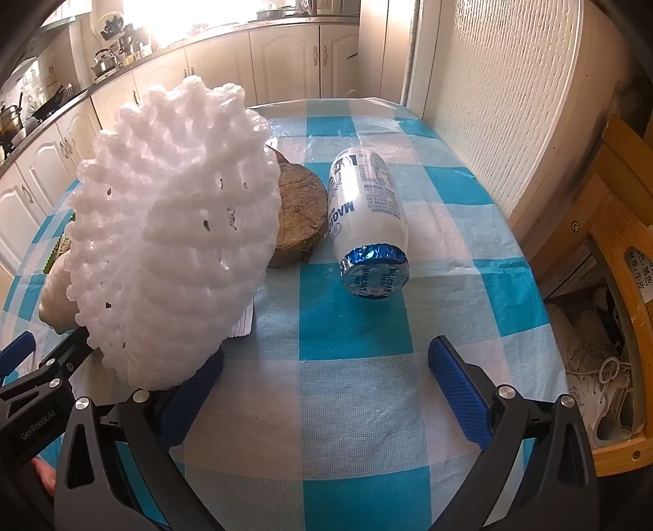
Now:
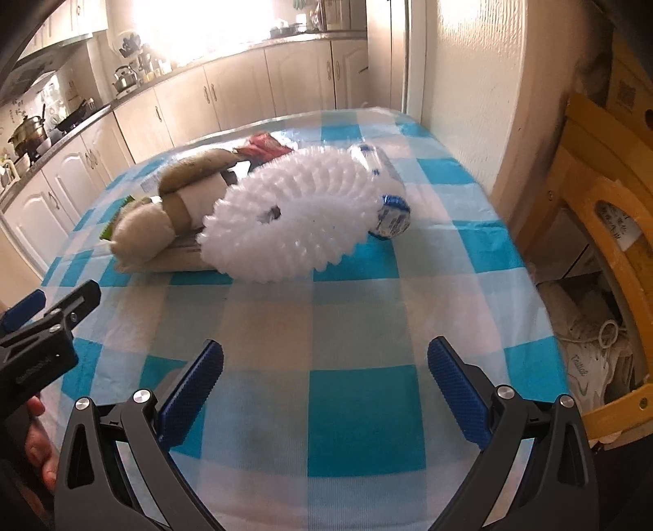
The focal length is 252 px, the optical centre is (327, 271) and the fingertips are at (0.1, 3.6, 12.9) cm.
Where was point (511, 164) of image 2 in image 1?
[537, 185]
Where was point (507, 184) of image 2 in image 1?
[529, 205]
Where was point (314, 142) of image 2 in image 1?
[298, 138]
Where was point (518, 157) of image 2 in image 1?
[545, 177]
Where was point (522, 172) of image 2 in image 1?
[545, 194]
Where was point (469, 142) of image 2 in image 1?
[486, 150]
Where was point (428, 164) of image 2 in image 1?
[438, 174]
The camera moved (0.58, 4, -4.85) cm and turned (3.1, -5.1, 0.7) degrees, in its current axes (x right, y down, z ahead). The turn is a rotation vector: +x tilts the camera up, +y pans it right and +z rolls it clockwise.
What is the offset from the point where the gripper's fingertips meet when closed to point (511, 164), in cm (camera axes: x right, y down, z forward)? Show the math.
Same point in image 1: (537, 185)
Lens distortion: too large to triangulate
Depth ≈ 18.5 cm
Right of the camera ≈ 18.4 cm
Down from the camera ≈ -10.7 cm
From the fingertips = (right, down, depth) - fingertips = (18.4, -10.7, 18.5) - (0.1, 3.6, 12.9) = (18.3, -14.3, 5.6) cm
Would closing now pinch that exact spot? no
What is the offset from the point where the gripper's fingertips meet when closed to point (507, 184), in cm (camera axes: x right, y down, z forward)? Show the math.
Same point in image 1: (529, 205)
Lens distortion: too large to triangulate
Depth ≈ 20.2 cm
Right of the camera ≈ 18.8 cm
Down from the camera ≈ -9.2 cm
From the fingertips = (right, down, depth) - fingertips = (18.8, -9.2, 20.2) - (0.1, 3.6, 12.9) = (18.7, -12.8, 7.3) cm
Would closing now pinch that exact spot? no
